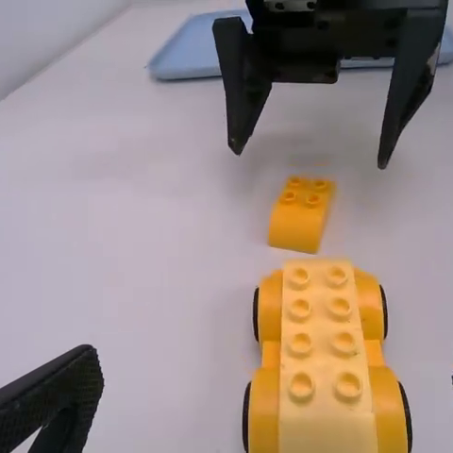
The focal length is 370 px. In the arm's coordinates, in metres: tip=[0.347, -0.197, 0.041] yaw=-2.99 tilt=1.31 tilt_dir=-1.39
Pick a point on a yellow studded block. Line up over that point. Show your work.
Yellow studded block: pixel (301, 209)
Where the gripper would land: (295, 422)
Gap right in the picture ≈ 0.007 m
Gap up in the picture ≈ 0.127 m
Picture right, in the arm's axes = (cos(yaw), sin(yaw)) = (cos(-2.99), sin(-2.99)) = (-0.989, -0.151)
Picture up, in the arm's axes = (-sin(yaw), cos(yaw)) = (0.151, -0.989)
Move = gap right × picture right + gap up × picture up = 0.007 × (-0.989, -0.151) + 0.127 × (0.151, -0.989) = (0.012, -0.127) m
New position = tip + move = (0.347, -0.197) + (0.012, -0.127) = (0.359, -0.324) m
Distance to move = √(0.012² + (-0.127)²) = 0.128 m
Lined up already (within 0.02 m)? 0.128 ≥ 0.02, so no
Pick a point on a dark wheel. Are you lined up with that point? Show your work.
Dark wheel: pixel (246, 394)
Where the gripper would land: (295, 422)
Gap right in the picture ≈ -0.020 m
Gap up in the picture ≈ 0.018 m
Picture right, in the arm's axes = (cos(yaw), sin(yaw)) = (cos(-2.99), sin(-2.99)) = (-0.989, -0.151)
Picture up, in the arm's axes = (-sin(yaw), cos(yaw)) = (0.151, -0.989)
Move = gap right × picture right + gap up × picture up = -0.020 × (-0.989, -0.151) + 0.018 × (0.151, -0.989) = (0.022, -0.015) m
New position = tip + move = (0.347, -0.197) + (0.022, -0.015) = (0.369, -0.212) m
Distance to move = √(0.022² + (-0.015)²) = 0.027 m
Lined up (within 0.02 m)? 0.027 ≥ 0.02, so no
